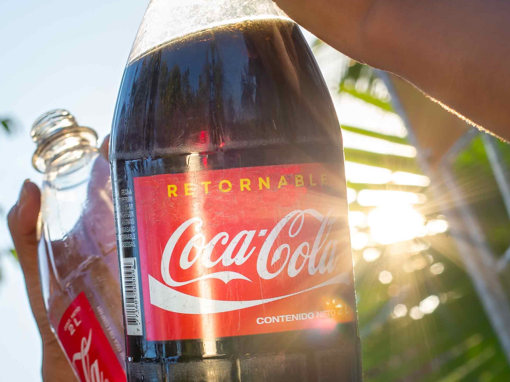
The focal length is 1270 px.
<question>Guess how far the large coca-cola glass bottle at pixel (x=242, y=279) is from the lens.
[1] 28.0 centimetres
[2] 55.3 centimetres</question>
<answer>2</answer>
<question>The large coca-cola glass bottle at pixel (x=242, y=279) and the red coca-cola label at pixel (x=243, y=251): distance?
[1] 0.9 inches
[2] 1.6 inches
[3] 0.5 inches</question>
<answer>3</answer>
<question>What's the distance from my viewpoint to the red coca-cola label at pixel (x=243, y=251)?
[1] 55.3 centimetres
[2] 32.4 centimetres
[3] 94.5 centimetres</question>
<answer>1</answer>
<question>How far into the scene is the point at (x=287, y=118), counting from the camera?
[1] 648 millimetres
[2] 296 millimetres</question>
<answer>1</answer>
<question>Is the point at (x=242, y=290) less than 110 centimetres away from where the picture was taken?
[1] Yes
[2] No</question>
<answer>1</answer>
